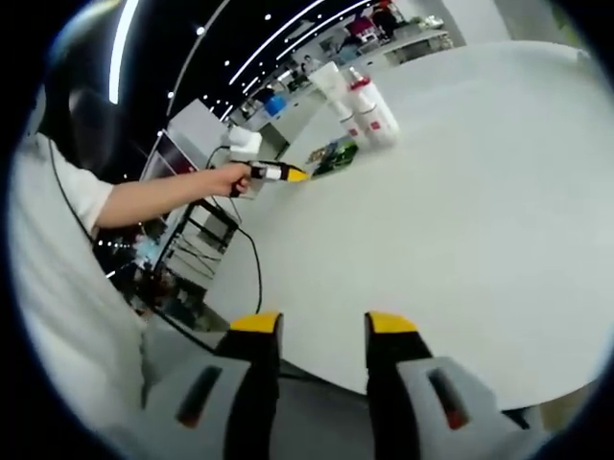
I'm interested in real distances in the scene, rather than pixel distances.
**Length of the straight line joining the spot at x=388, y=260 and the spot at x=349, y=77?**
~305 mm

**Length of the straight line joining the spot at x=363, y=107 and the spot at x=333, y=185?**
~155 mm

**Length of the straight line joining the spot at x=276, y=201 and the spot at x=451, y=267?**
~430 mm

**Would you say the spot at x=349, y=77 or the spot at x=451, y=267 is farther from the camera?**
the spot at x=349, y=77

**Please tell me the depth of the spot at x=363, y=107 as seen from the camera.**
~290 mm

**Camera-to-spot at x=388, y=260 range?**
~210 mm

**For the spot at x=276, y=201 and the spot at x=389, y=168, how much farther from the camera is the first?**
~203 mm

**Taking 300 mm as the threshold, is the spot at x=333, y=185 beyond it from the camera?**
yes

